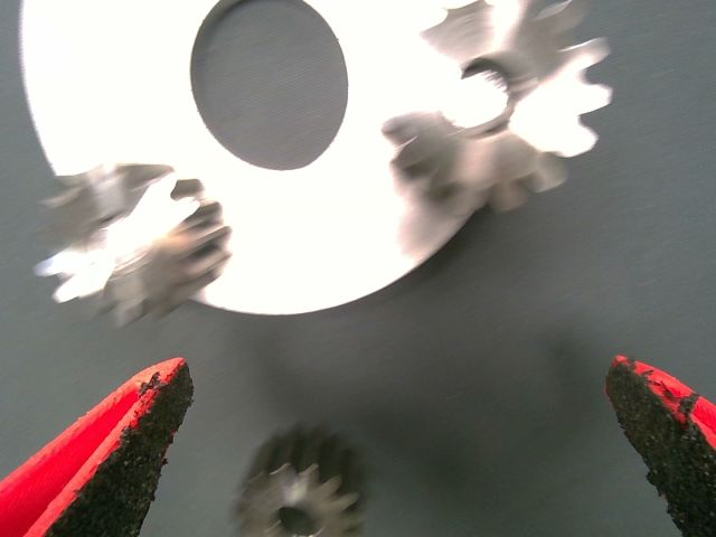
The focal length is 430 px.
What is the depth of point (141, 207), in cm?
10.5
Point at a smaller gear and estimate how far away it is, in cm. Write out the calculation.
Pixel: (304, 483)
Edges: (246, 482), (361, 482)
Apparent span = 361 − 246 = 115 px
Actual span ≈ 3.9 cm
Distance from the camera = focal length × actual span ÷ apparent span = 430 × 3.9 ÷ 115 = 14.6 cm
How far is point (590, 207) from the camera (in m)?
0.13
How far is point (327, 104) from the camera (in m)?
0.12
